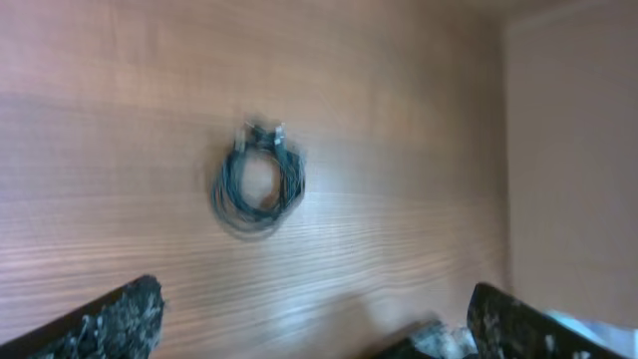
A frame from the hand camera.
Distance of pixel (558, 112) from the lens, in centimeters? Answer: 82.1cm
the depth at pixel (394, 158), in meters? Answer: 0.571m
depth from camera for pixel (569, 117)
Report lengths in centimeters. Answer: 80.3cm
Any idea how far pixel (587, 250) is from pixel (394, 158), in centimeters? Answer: 59.2cm
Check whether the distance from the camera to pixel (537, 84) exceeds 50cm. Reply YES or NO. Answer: YES
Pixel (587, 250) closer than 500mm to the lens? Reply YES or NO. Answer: NO
